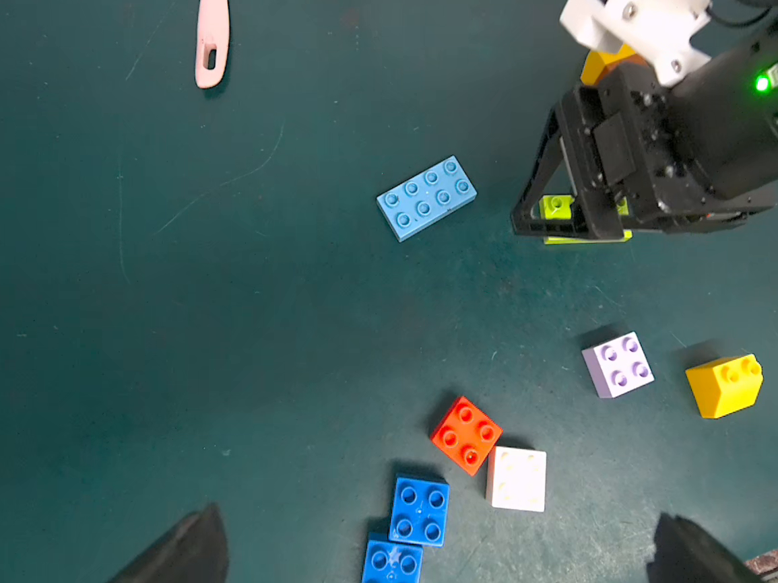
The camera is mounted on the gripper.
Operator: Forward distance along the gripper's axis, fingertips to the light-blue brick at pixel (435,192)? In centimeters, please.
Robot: 24.4 centimeters.
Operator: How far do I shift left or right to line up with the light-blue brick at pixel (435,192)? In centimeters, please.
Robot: Left 0.3 centimeters.
